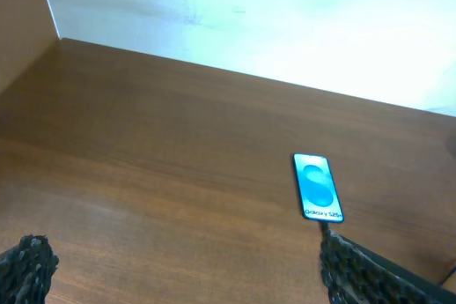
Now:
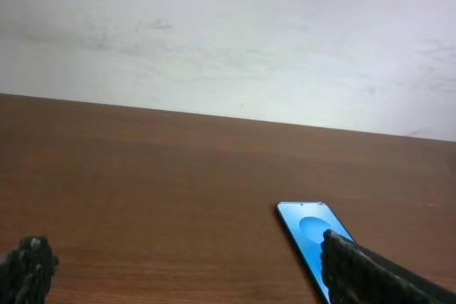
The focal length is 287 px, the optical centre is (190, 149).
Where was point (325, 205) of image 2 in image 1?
[325, 159]
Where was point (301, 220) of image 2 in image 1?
[306, 166]
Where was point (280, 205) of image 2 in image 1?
[296, 155]
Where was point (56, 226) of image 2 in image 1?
[170, 151]
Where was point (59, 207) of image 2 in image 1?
[170, 140]
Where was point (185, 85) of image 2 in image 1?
[249, 55]
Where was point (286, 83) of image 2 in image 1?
[329, 60]
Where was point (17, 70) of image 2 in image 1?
[130, 34]
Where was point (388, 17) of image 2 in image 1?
[429, 16]
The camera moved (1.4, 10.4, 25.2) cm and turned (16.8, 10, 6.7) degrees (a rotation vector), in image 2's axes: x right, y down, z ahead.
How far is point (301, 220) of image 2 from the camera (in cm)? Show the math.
In image 1: (306, 166)
Lens distortion: small
Without the rotation = (306, 166) rotated by (-16.8, -10, -6.7) degrees = (262, 240)
Parallax in x = 262 - 301 = -39 px
Pixels from centre = 262 - 190 = 72 px
Depth = (focal length · move right - pixels from centre · move ahead) / parallax = (287 · 1.4 - 72 · 25.2) / (-39) = (401.8 - 1814.4) / (-39) = -1412.6 / (-39) = 36.2 cm
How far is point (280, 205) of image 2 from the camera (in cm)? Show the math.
In image 1: (296, 155)
Lens distortion: small
Without the rotation = (296, 155) rotated by (-16.8, -10, -6.7) degrees = (250, 230)
Parallax in x = 250 - 280 = -30 px
Pixels from centre = 250 - 190 = 60 px
Depth = (focal length · move right - pixels from centre · move ahead) / parallax = (287 · 1.4 - 60 · 25.2) / (-30) = (401.8 - 1512) / (-30) = -1110.2 / (-30) = 37.0 cm
